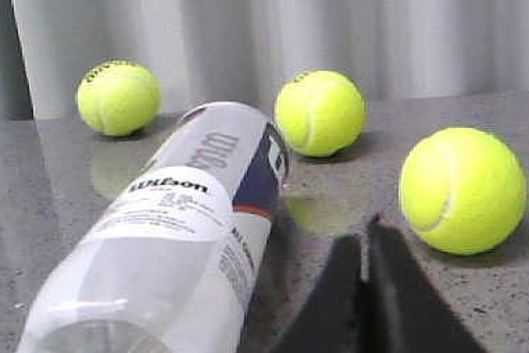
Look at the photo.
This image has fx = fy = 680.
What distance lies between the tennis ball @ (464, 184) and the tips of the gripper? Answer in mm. 230
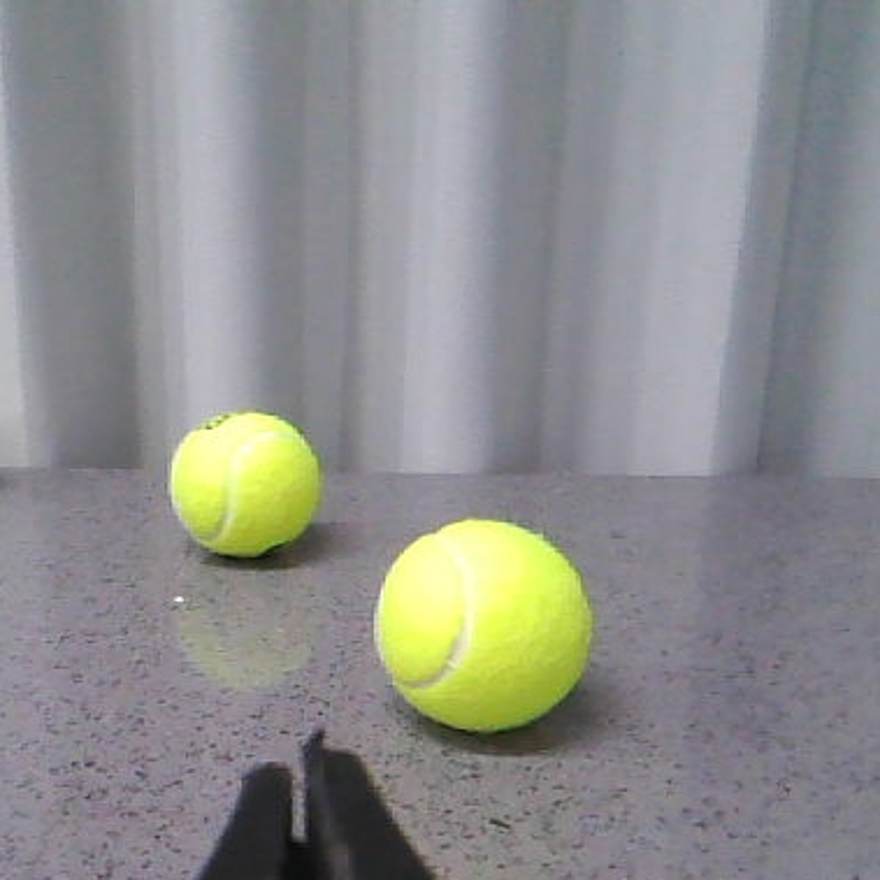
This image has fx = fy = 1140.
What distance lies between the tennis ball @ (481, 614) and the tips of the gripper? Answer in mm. 227
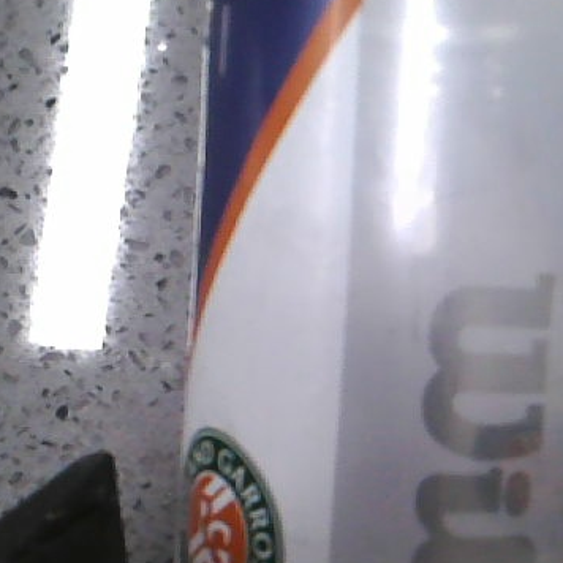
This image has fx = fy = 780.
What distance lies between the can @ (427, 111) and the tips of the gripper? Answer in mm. 60
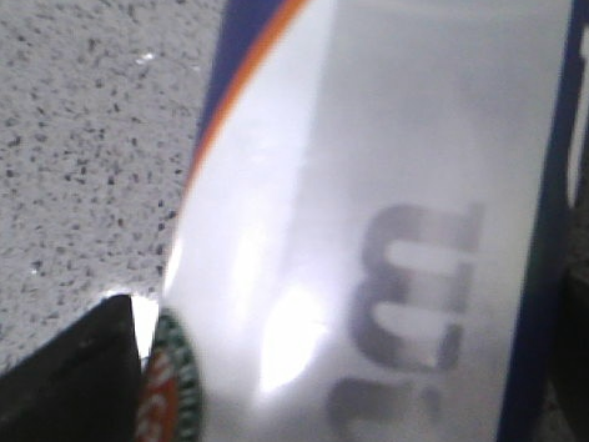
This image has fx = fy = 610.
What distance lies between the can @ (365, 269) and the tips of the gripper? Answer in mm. 34
